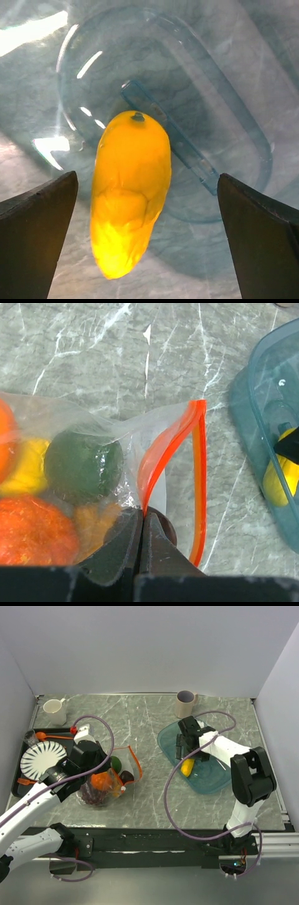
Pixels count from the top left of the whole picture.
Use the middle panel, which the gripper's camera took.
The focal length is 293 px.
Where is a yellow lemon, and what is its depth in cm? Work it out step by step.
Position in the image: (25, 469)
Edges: (20, 493), (24, 441)
Size in the image = √((24 - 20)² + (493 - 441)²) = 52 px
Physical size ≈ 4.5 cm
Depth = focal length × physical size / size in the image = 293 × 4.5 / 52 = 25.4 cm
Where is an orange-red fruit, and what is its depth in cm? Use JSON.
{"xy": [21, 530], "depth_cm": 21.5}
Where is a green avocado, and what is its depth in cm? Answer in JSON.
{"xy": [82, 463], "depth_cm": 26.0}
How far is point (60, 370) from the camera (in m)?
0.322
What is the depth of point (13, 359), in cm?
30.0
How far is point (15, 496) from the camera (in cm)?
23.9
